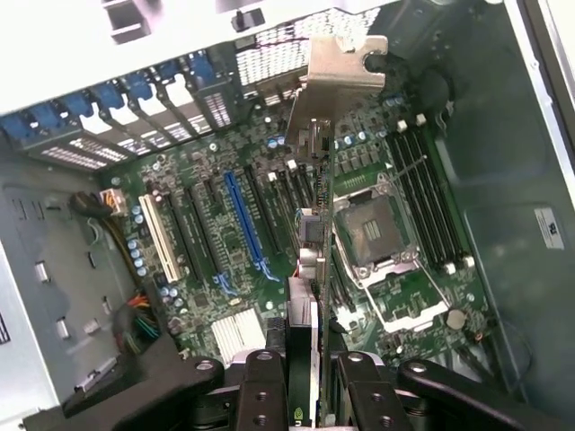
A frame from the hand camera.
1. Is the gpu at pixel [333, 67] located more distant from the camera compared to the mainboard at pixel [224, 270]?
nope
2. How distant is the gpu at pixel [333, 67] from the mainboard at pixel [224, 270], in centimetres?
26.8 cm
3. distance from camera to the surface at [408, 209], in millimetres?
354 mm
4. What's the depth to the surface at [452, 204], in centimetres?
35.5 cm
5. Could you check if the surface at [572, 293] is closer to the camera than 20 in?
yep
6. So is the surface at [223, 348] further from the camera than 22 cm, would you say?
yep
